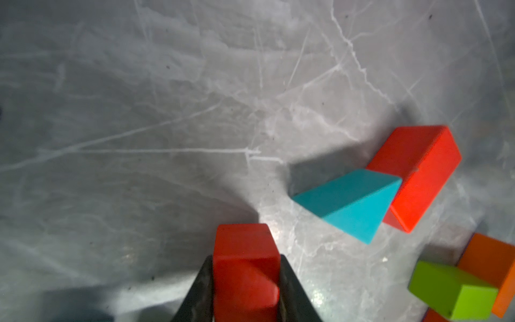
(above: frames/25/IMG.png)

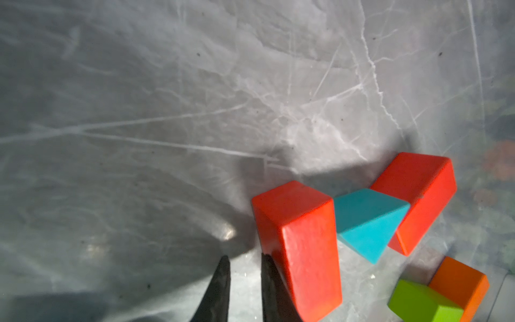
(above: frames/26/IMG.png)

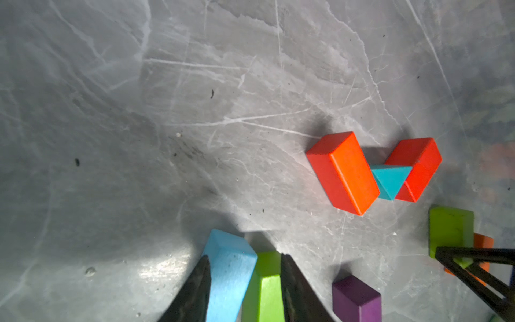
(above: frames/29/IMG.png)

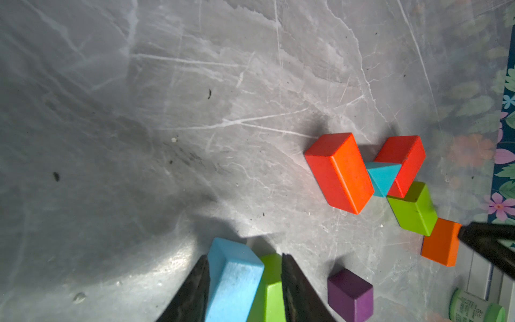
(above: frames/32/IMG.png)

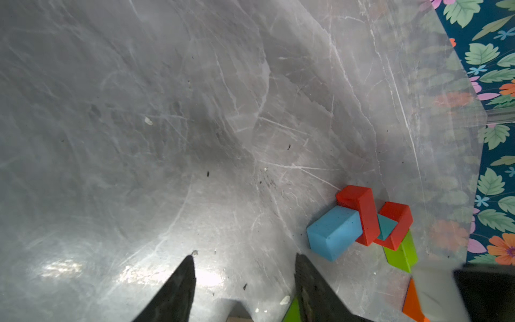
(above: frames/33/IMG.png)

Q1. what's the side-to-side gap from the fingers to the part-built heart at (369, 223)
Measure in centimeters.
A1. 13.9 centimeters right

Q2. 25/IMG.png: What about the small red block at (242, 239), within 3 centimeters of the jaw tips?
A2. yes

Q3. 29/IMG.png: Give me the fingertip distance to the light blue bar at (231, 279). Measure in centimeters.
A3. 2.0 centimeters

